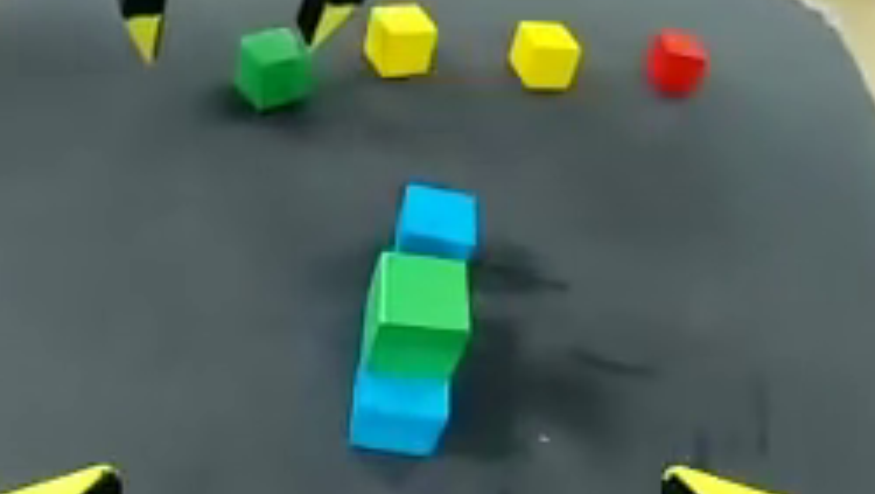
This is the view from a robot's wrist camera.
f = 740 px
The real-world width of the green cube at (421, 306) is close to 32 millimeters.
Going straight from the yellow cube at (547, 54) to the blue cube at (400, 418) covers 265 millimeters.
Looking at the blue cube at (400, 418) and the yellow cube at (547, 54), the camera sits closer to the blue cube.
